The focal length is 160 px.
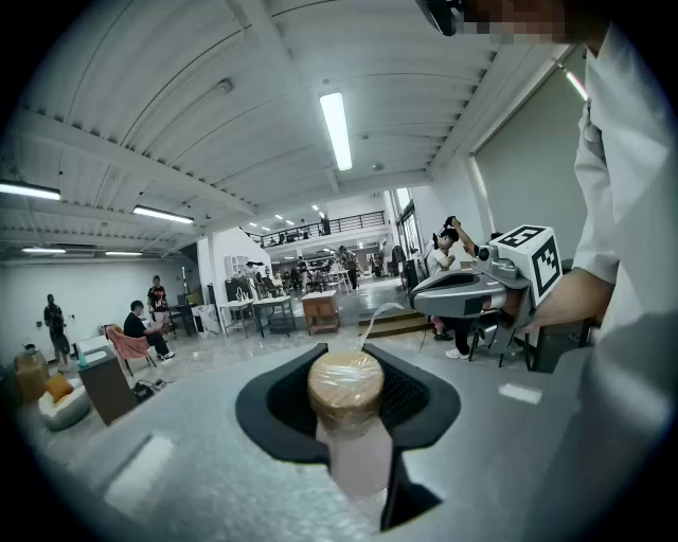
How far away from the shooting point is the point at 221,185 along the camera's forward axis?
210.8 centimetres

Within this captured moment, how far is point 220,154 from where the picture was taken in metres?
1.447

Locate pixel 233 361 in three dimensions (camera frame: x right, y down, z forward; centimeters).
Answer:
(-174.2, 150.4, 211.4)

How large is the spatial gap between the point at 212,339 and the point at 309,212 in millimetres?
4841

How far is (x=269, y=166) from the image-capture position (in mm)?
2024

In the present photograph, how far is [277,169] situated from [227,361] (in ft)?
10.511

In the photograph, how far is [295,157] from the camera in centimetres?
195.3

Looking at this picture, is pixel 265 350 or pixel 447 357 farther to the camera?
pixel 265 350

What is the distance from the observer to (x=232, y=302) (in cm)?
346.0

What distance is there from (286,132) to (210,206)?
2.390m

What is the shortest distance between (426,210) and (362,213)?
103.58 inches

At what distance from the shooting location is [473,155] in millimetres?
1655

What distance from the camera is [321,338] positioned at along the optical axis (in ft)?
9.195

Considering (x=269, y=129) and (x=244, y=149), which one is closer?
(x=269, y=129)

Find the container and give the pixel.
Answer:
(346, 386)

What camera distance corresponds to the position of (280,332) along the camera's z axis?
3.278m

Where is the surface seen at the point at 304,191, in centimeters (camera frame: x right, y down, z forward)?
(-74.4, -164.0, 308.6)

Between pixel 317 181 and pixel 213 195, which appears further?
pixel 317 181
